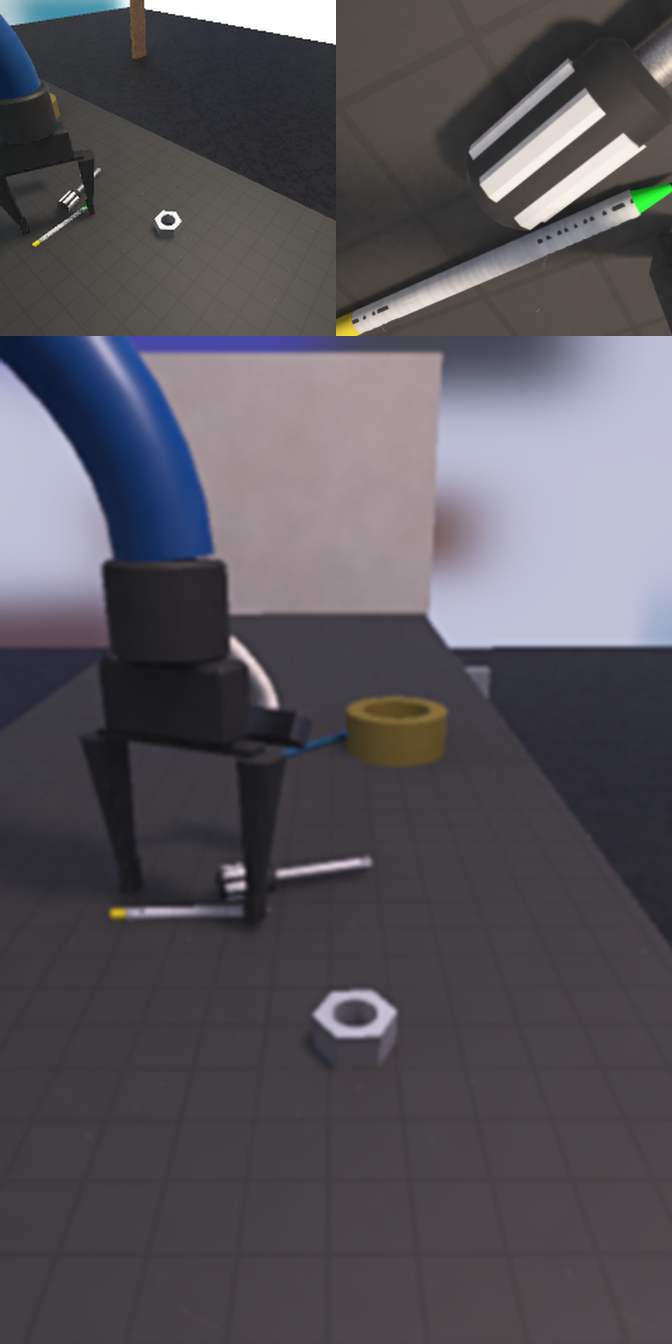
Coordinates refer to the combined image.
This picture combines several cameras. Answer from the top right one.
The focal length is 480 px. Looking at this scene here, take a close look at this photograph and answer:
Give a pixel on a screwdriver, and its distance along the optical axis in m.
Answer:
(596, 112), 0.087 m

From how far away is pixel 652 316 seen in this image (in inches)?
5.95

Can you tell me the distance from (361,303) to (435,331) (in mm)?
25

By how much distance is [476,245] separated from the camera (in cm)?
13.3

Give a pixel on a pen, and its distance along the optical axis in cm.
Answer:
(499, 261), 12.8 cm

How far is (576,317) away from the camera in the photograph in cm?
15.1

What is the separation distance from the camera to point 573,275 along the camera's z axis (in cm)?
14.0

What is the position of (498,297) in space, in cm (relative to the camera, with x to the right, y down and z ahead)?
(-0.2, 3.9, 14.5)

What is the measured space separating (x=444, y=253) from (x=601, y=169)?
60 mm

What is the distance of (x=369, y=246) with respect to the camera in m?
0.133

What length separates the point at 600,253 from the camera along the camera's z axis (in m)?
0.136

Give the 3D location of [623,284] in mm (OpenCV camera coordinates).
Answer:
(35, 34, 143)

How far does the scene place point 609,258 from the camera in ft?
0.450

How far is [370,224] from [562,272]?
56mm

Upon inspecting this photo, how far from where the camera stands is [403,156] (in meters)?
0.117
